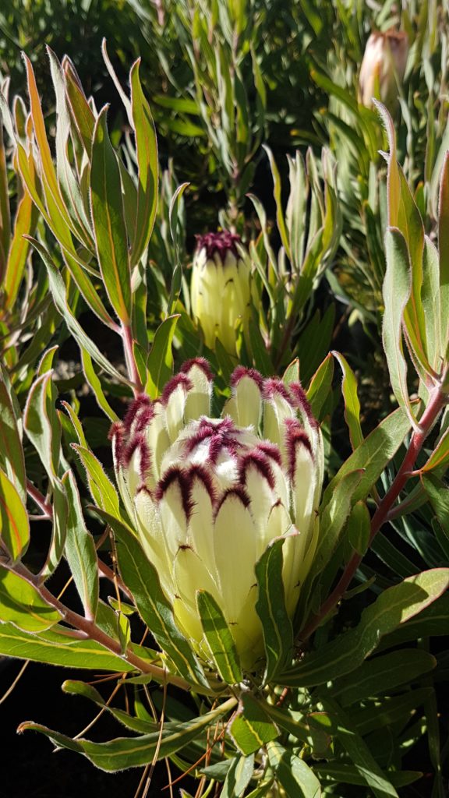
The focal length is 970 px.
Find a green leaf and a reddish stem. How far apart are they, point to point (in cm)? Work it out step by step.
Green leaf: pixel (135, 746), depth ≈ 31.6 cm
Reddish stem: pixel (383, 508), depth ≈ 33.2 cm
Offset in the image plane ≈ 11.2 cm
Depth offset = 33.2 - 31.6 = 1.6 cm
Distance = sqrt(offset in the image plane^2 + depth offset^2) = sqrt(11.2^2 + 1.6^2) = 11.3 cm
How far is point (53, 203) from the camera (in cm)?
36.9
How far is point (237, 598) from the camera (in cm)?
31.6
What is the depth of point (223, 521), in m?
0.302
